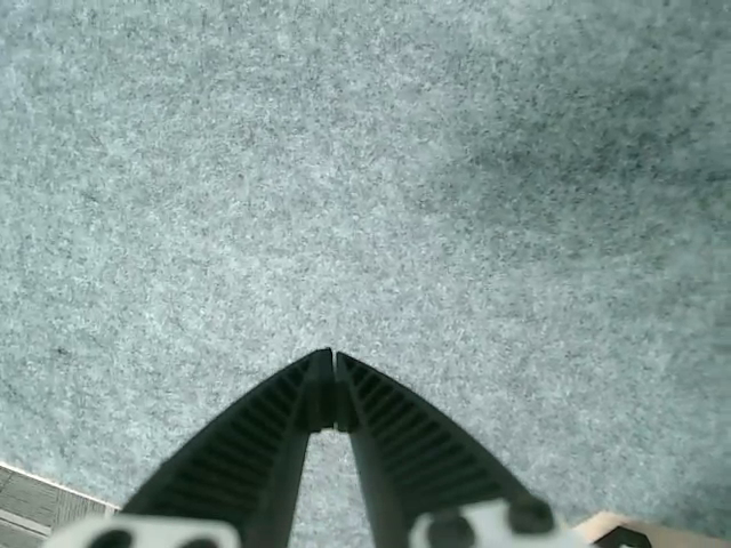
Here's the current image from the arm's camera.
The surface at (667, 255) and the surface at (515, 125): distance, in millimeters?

81 millimeters

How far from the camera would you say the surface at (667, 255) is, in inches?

8.3 inches

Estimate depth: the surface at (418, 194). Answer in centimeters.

21.9 centimeters

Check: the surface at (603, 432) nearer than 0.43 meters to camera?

yep

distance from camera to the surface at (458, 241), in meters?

0.221 meters

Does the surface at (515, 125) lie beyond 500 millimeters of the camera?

nope

